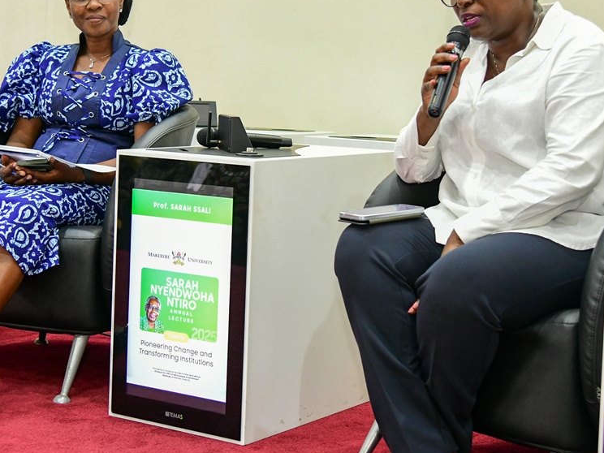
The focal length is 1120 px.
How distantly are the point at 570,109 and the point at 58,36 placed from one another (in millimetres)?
2457

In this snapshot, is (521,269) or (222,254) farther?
(222,254)

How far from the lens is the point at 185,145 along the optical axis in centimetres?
307

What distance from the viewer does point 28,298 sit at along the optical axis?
9.56 feet

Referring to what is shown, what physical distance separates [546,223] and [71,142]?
1493 millimetres

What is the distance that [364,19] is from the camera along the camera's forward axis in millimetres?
3565

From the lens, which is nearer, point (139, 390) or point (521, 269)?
point (521, 269)

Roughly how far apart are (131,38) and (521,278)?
7.48ft

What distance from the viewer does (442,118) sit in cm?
250

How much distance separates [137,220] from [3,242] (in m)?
0.36

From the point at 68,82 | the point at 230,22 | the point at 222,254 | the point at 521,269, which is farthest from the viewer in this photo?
the point at 230,22

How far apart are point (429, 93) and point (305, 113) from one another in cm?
132

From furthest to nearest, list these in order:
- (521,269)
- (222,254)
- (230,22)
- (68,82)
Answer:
(230,22) > (68,82) > (222,254) > (521,269)

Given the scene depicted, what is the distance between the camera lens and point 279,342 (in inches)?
108

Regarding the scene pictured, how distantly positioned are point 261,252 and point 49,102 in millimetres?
958

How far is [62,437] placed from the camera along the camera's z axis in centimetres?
265

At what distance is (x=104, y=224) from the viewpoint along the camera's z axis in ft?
9.45

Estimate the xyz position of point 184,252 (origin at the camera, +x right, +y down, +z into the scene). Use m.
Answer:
(-0.28, 0.06, 2.70)

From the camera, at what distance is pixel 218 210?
2.64 m

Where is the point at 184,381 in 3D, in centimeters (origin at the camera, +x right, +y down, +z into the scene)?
(-28, 38, 272)

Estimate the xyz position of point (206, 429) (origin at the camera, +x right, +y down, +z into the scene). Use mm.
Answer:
(-230, 485, 2710)

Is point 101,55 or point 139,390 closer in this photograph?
point 139,390

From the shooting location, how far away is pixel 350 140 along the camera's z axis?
10.9 feet
